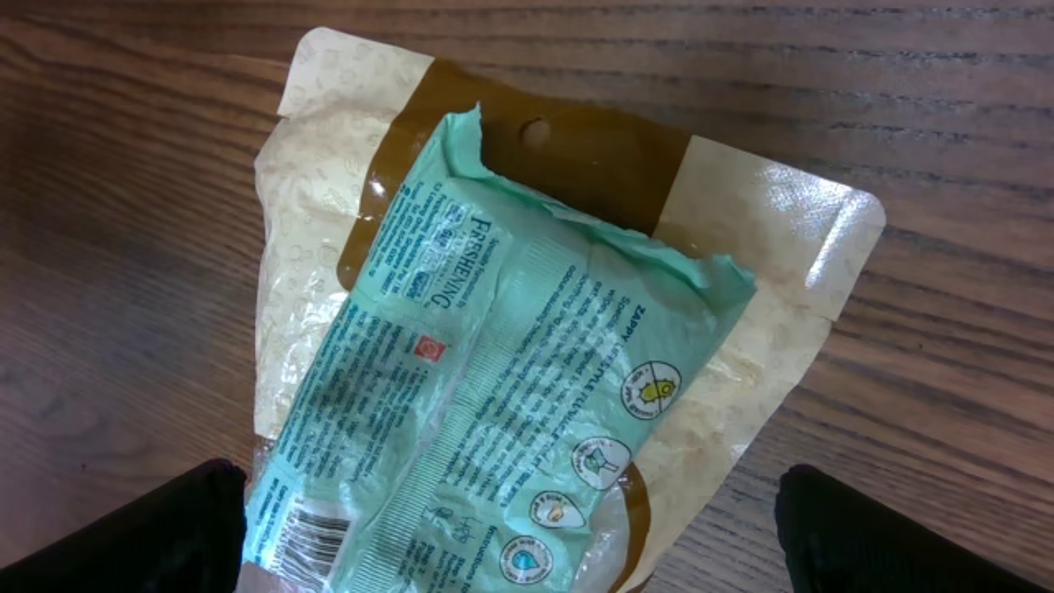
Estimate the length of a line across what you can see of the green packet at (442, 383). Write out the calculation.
Actual span ~ 6.7 cm
Endpoints: (335, 320), (612, 483)
Span in the image = sqrt((612 - 335)**2 + (483 - 320)**2) = 321 px
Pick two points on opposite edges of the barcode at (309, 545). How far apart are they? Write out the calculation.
Actual span ~ 1.3 cm
Endpoints: (282, 535), (337, 557)
Span in the image = sqrt((337 - 282)**2 + (557 - 535)**2) = 59 px
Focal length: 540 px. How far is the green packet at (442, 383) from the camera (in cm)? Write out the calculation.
Distance from the camera = focal length * actual span / span in the image = 540 * 6.7 / 321 = 11.3 cm
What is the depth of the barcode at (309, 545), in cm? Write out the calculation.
Distance from the camera = focal length * actual span / span in the image = 540 * 1.3 / 59 = 11.9 cm
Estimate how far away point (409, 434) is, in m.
0.12
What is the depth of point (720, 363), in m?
0.13
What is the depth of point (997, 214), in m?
0.10
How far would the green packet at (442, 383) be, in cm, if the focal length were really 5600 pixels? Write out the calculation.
Distance from the camera = focal length * actual span / span in the image = 5600 * 6.7 / 321 = 116.9 cm
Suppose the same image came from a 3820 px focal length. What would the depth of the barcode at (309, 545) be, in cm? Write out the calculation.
Distance from the camera = focal length * actual span / span in the image = 3820 * 1.3 / 59 = 84.2 cm
